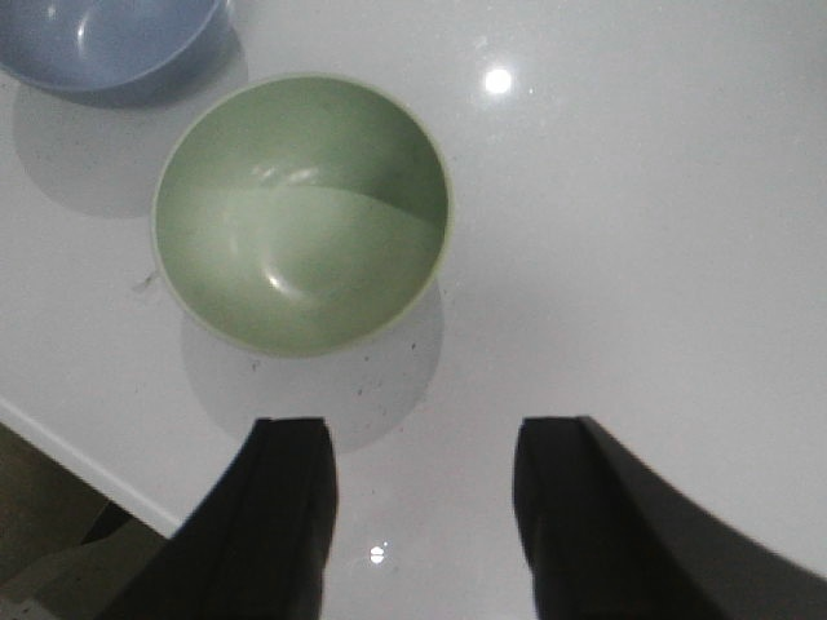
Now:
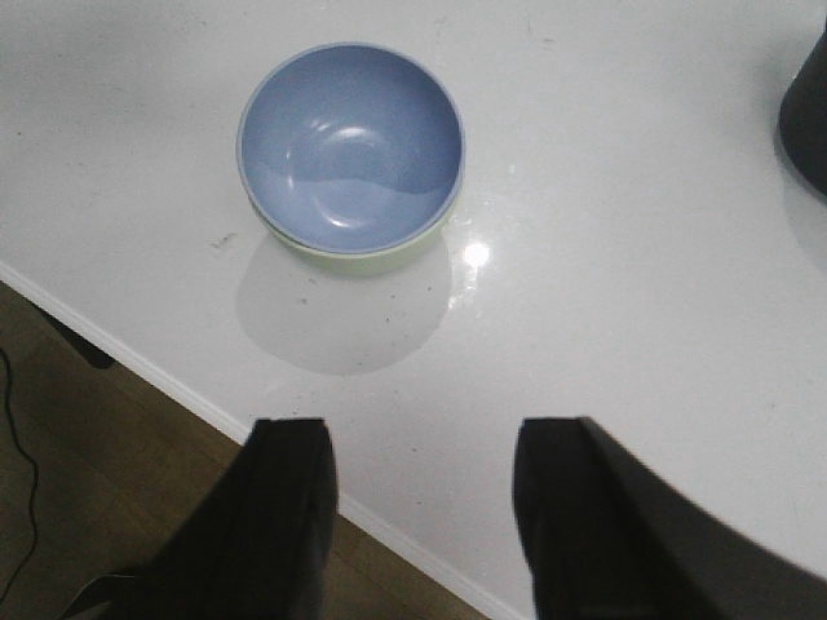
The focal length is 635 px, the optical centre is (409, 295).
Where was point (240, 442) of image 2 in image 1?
hidden
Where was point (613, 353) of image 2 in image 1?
[646, 438]
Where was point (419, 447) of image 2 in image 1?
[402, 570]
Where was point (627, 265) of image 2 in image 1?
[672, 309]
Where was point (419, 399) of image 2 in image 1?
[401, 507]
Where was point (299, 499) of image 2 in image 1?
on the gripper
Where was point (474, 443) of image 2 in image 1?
[469, 564]
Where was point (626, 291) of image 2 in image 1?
[668, 348]
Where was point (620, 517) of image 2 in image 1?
on the gripper
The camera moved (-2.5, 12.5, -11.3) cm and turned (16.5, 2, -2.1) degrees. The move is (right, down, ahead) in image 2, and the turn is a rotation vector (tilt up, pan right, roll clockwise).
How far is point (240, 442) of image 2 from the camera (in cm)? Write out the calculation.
Match in image 1: hidden, so can't triangulate
Depth by eye ≈ 36.9 cm
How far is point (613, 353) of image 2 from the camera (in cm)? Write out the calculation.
Match in image 1: (646, 438)
Lens distortion: small
With the camera's turn undone = (646, 438) rotated by (-16.5, -2, 2.1) degrees = (638, 656)
Shift in y = 656 - 353 = 303 px
Pixels from centre = 656 - 295 = 361 px
Depth = (focal length · move down - pixels from centre · move ahead) / shift = (635 · 12.5 - 361 · (-11.3)) / 303 = (7937.5 - (-4079.3)) / 303 = 12016.8 / 303 = 39.7 cm
